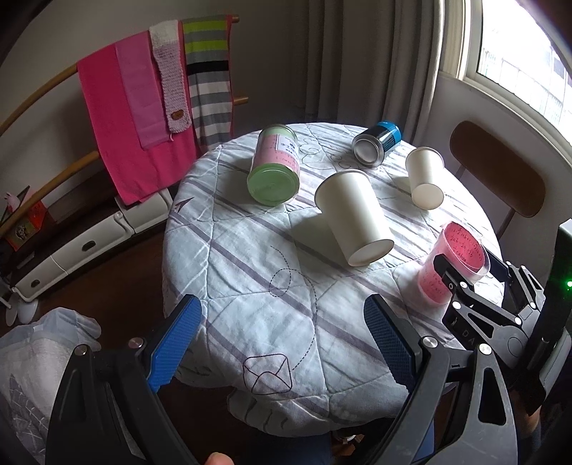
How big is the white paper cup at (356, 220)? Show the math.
Actual size ≈ 10.0 cm
Edge pixels: (333, 174), (376, 260)
Size in the image = sqrt((376 - 333)^2 + (260 - 174)^2) = 96 px
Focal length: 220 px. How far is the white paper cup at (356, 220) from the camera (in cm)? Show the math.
Distance from the camera = focal length * actual size / size in the image = 220 * 10.0 / 96 = 22.9 cm
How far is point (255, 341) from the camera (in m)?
0.172
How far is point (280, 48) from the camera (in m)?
1.001
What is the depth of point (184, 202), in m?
0.292
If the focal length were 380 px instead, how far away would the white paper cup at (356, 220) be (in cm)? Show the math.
Distance from the camera = focal length * actual size / size in the image = 380 * 10.0 / 96 = 39.6 cm
